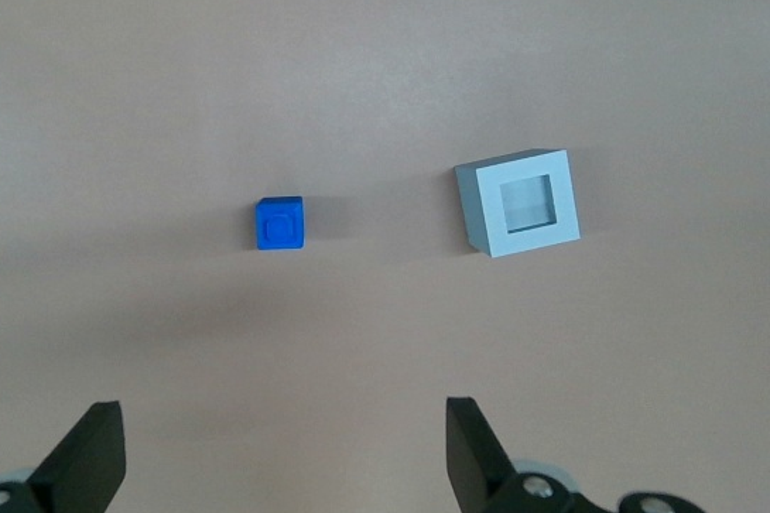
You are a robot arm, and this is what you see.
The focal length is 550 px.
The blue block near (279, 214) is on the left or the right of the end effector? left
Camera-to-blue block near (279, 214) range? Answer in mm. 533 mm
